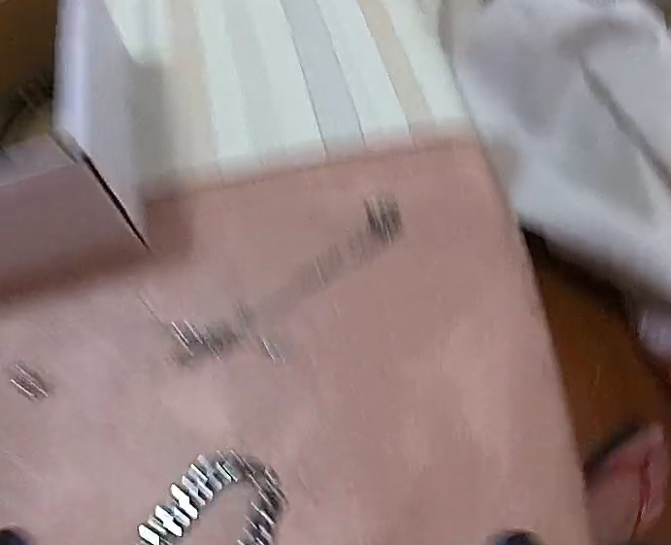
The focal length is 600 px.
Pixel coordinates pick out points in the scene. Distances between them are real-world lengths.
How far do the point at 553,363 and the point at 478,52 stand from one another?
0.57 metres

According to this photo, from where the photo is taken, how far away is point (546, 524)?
19.3cm

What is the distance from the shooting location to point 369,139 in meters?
0.26

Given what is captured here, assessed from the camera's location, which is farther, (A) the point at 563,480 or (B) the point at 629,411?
(B) the point at 629,411

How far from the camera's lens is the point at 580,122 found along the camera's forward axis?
63.0 centimetres

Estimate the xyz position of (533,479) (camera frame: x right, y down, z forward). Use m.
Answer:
(0.073, 0.072, 0.200)

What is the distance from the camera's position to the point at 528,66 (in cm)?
65.2

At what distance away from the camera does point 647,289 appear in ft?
1.88

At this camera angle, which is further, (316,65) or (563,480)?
(316,65)

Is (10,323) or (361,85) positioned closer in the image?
(10,323)

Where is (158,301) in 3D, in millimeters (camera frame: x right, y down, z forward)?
(-70, 11, 231)

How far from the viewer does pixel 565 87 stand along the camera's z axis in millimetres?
637

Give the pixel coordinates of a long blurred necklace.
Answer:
(285,294)

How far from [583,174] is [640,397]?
0.27m

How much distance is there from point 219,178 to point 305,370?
9.3cm

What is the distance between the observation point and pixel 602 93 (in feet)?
1.95

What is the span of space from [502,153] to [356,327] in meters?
0.54

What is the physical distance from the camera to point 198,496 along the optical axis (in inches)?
7.83
